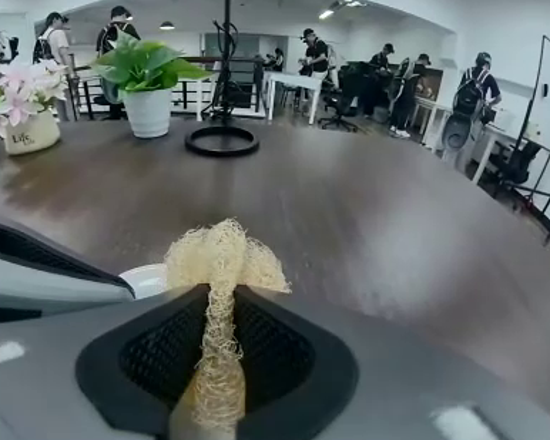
Q: Estimate the true distance between the spot at (184, 42) and the plate at pixel (147, 281). Use feet.
A: About 15.2 feet
Q: Quick one: depth of the plate at pixel (147, 281) (feet)?
A: About 0.4 feet
Q: For the spot at (342, 295) and the pale yellow loofah scrubber at pixel (222, 257), which is farther from the camera?
A: The spot at (342, 295)
Q: what depth is the spot at (181, 104) at
Use feet.
A: About 10.0 feet
Q: what depth is the spot at (184, 42) at
Use feet.
A: About 9.7 feet
Q: If you stretched a string from the spot at (342, 295) straight to the pale yellow loofah scrubber at pixel (222, 257), how long would it be (feet)?
A: About 0.3 feet
